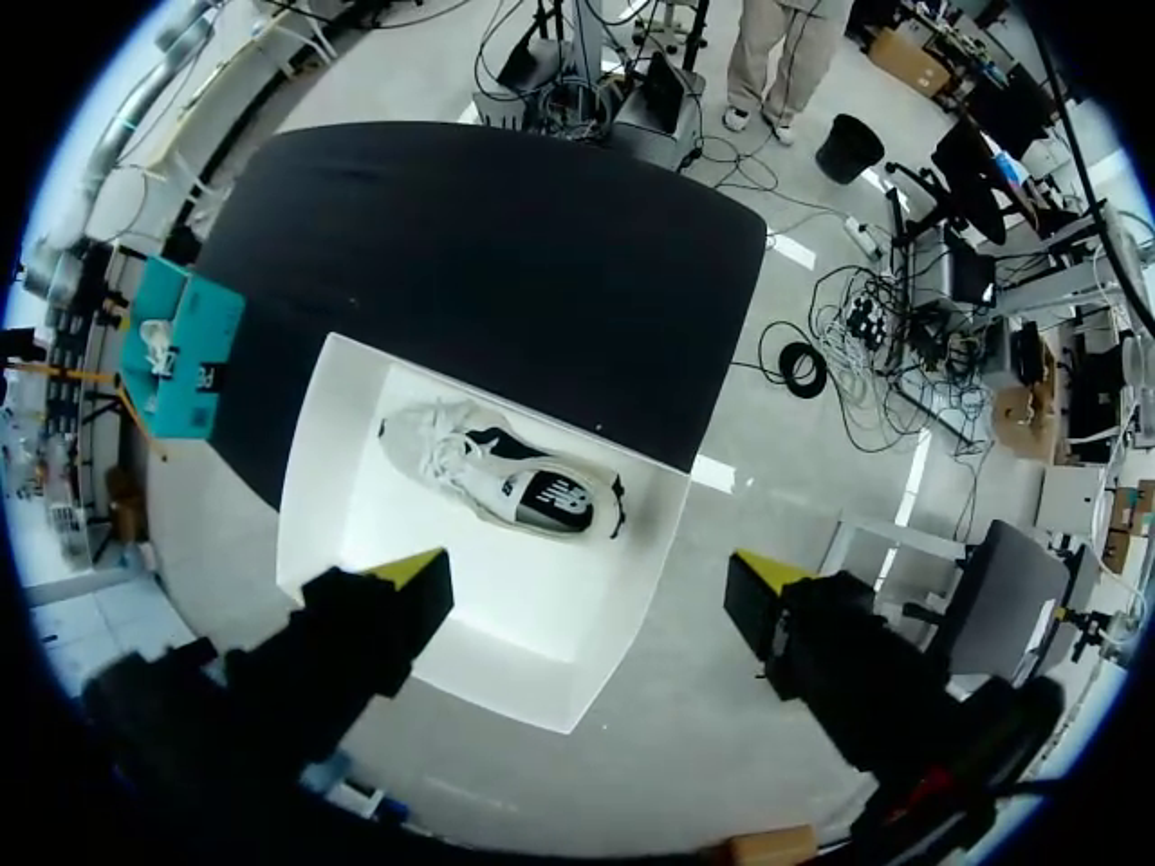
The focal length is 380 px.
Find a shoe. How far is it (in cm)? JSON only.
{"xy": [459, 450], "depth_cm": 37.2}
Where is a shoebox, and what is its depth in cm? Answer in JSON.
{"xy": [547, 614], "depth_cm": 44.2}
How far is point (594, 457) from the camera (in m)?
0.44
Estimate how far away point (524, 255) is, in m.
0.45
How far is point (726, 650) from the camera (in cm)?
117.5
